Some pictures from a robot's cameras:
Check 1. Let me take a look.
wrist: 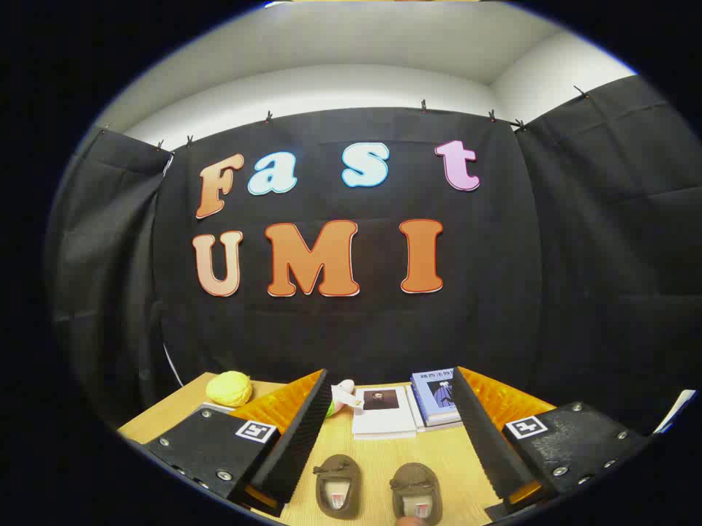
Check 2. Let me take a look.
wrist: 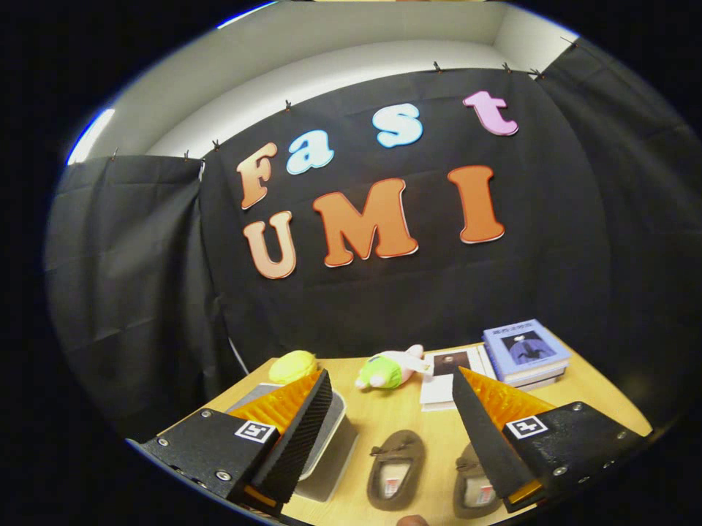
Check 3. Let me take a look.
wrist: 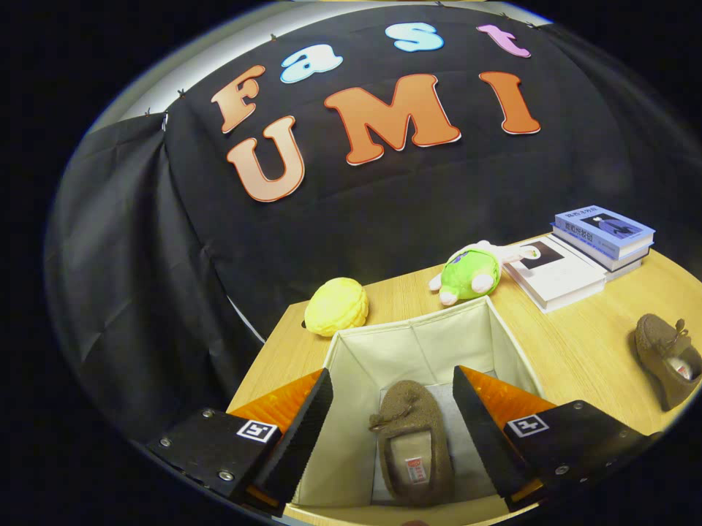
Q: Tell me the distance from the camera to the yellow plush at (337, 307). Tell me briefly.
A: 53.3 centimeters, roughly.
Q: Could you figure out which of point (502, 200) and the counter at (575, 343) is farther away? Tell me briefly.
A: My answer is point (502, 200).
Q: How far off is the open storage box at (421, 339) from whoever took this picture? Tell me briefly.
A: 25.9 centimeters.
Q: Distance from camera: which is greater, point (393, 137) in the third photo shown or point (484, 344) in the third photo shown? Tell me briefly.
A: Point (393, 137) in the third photo shown, by depth.
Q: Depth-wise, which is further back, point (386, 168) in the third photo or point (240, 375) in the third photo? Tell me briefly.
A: That would be point (240, 375) in the third photo.
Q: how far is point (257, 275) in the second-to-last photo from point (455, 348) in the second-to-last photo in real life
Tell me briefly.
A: Roughly 89.4 centimeters in a straight line.
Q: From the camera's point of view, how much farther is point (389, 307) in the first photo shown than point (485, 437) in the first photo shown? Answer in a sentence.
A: Point (389, 307) in the first photo shown is 79.1 centimeters farther back.
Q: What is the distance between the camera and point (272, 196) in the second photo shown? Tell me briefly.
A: About 99.6 centimeters from the camera.
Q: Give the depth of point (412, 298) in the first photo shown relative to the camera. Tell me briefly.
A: It's about 84.6 centimeters away.
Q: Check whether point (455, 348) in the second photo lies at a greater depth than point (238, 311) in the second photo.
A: no
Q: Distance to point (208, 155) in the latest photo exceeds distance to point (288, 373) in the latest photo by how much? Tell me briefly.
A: 24.7 centimeters, approximately.
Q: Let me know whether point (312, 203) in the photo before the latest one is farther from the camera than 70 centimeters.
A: yes
